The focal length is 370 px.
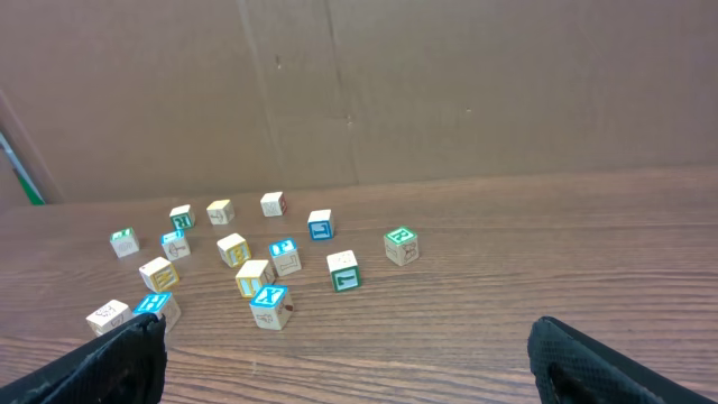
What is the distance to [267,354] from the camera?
332mm

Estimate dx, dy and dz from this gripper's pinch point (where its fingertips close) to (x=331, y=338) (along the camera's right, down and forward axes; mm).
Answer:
(-22, 93, 243)

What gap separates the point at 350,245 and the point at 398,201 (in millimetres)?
132

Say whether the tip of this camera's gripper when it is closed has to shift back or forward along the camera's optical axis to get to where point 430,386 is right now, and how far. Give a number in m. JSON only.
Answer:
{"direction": "forward", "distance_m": 0.182}

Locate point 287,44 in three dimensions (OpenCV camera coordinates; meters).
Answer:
(-0.108, -0.248, 0.575)

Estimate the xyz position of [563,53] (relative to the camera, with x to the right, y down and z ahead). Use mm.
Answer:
(286, -203, 496)

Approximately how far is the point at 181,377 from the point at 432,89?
19.18 inches

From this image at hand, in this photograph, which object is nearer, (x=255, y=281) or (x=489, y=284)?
(x=489, y=284)

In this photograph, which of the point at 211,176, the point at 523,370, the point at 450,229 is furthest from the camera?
the point at 211,176

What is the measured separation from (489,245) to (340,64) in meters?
0.352

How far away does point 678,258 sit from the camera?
35.8 centimetres

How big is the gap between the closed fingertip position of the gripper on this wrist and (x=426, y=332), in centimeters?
25.3

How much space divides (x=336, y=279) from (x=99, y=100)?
2.187 ft

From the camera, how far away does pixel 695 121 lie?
500 millimetres

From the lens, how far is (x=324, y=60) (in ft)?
1.877

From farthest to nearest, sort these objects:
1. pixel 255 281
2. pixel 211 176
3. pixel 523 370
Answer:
pixel 211 176
pixel 255 281
pixel 523 370

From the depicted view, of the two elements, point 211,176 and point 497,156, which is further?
point 211,176

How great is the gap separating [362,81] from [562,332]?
0.540 metres

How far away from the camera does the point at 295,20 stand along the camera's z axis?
0.556 metres

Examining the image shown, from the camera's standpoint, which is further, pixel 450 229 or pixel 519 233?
pixel 450 229

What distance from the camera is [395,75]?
559 mm

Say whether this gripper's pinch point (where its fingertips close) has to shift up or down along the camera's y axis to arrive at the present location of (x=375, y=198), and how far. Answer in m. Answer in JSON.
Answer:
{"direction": "up", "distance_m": 0.039}

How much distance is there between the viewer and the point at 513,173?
1.927 feet

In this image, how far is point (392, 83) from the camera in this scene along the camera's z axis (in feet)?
1.857

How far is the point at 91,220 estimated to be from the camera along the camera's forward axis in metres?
0.712

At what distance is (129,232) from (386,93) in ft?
1.479

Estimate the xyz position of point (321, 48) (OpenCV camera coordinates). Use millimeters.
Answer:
(-53, -237, 566)
